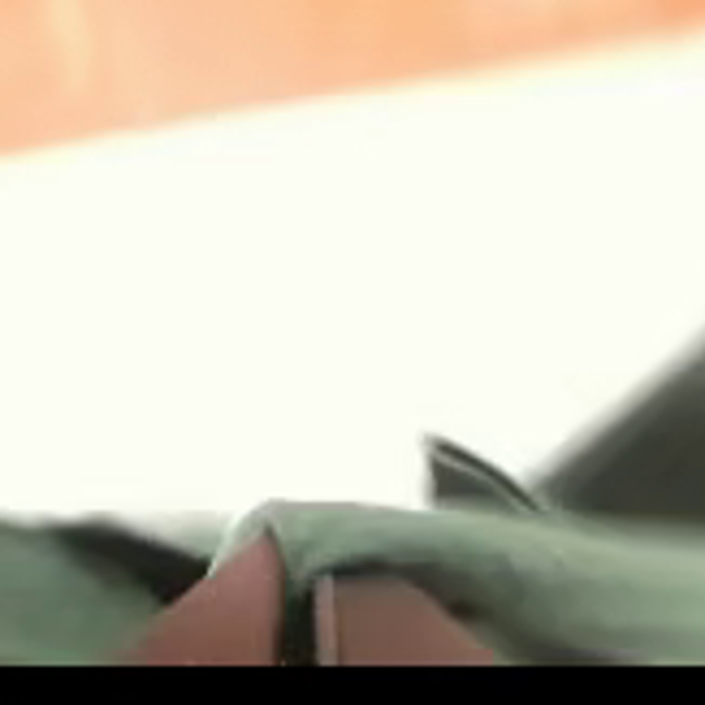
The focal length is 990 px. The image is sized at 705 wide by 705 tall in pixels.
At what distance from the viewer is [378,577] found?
0.165m

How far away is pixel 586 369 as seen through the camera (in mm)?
490

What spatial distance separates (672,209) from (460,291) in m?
0.113

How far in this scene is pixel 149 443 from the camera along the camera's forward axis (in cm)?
59.8

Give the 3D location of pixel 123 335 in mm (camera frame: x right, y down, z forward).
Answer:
(-145, -11, 621)

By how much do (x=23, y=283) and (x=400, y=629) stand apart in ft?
1.797

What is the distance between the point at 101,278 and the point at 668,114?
350mm

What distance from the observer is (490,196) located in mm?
546

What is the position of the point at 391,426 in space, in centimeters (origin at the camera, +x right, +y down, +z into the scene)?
(2.0, 3.9, 52.4)

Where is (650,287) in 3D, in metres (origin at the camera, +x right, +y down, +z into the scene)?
(0.144, -0.031, 0.489)

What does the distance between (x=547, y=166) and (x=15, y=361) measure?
35.3 cm

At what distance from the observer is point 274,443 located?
0.557 metres

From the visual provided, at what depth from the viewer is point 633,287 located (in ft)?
1.617

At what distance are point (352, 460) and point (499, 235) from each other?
14.4 centimetres

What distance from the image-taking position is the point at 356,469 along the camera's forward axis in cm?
52.3

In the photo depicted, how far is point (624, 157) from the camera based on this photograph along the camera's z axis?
1.683 feet

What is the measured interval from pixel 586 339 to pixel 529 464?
2.70 inches

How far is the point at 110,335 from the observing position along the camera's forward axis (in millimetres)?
623
